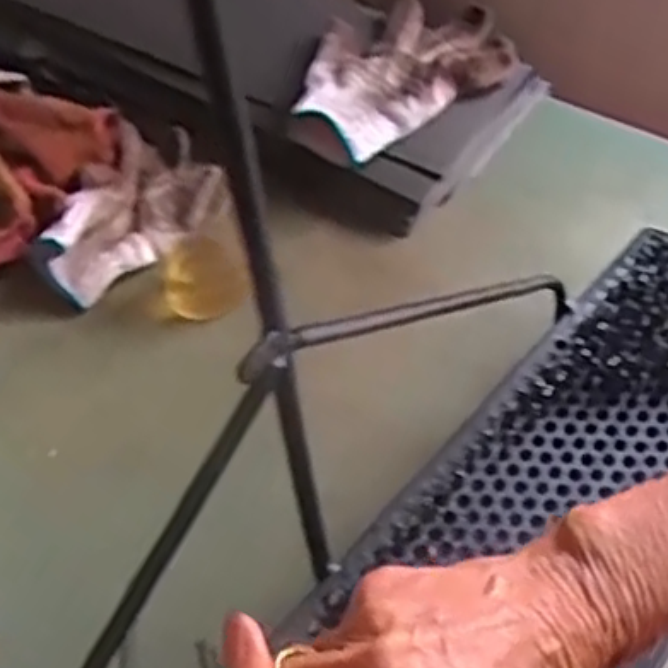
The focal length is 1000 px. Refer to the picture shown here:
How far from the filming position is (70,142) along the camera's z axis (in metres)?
0.779

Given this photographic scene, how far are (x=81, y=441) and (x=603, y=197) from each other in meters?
0.426

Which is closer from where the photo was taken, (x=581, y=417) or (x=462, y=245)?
(x=581, y=417)

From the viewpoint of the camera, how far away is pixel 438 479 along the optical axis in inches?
19.27

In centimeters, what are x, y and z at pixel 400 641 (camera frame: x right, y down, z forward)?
(2.1, 9.8, 31.3)

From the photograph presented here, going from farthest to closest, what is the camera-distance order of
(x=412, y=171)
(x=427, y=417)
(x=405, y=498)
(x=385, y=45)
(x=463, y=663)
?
(x=385, y=45), (x=412, y=171), (x=427, y=417), (x=405, y=498), (x=463, y=663)

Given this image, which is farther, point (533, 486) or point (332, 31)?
point (332, 31)

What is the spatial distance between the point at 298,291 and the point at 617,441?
256 mm

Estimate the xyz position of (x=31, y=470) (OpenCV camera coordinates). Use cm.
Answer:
(-18.4, 8.4, 62.1)

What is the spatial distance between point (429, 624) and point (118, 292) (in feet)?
1.424

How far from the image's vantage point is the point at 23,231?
760 mm

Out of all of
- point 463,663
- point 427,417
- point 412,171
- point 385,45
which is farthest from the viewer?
point 385,45

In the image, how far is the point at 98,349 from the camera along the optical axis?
2.220ft

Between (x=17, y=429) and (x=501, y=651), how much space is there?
0.408 m

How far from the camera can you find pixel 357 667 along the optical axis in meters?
0.316

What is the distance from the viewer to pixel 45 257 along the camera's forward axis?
70.6 centimetres

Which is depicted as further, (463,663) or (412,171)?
(412,171)

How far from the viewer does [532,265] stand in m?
0.746

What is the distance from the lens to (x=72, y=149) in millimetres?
780

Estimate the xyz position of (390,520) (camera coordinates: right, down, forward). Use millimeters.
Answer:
(27, 90, 476)

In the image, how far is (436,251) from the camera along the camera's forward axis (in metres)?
0.735

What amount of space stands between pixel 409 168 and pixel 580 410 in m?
0.278

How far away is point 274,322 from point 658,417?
0.251 meters
